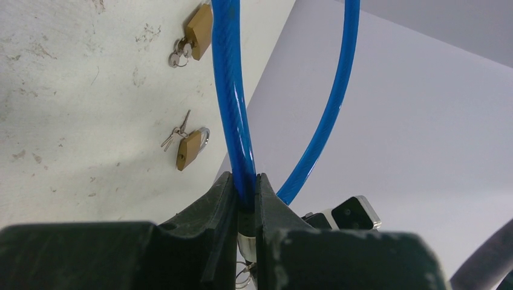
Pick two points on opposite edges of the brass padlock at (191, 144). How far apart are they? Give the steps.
True span ≈ 9.3 cm
Edges: (176, 164), (205, 128)
Span in the image = √((205 − 176)² + (164 − 128)²) = 46 px
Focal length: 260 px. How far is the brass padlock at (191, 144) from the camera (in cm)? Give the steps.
Depth = focal length × true span / span in the image = 260 × 9.3 / 46 = 52.6 cm
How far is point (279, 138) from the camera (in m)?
0.82
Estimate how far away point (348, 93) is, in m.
0.79
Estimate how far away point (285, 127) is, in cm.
81.9
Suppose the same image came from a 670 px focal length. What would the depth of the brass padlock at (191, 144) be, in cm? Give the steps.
Depth = focal length × true span / span in the image = 670 × 9.3 / 46 = 135.5 cm
